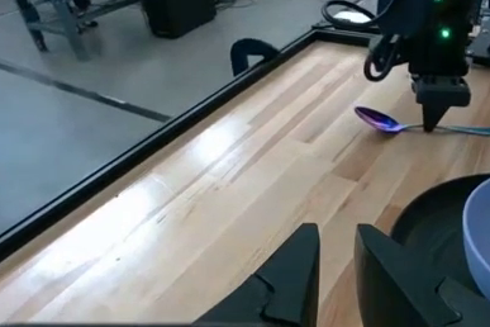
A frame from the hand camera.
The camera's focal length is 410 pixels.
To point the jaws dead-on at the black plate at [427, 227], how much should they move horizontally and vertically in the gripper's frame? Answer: right 10.6 centimetres; down 12.7 centimetres
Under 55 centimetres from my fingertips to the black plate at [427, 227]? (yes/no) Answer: yes
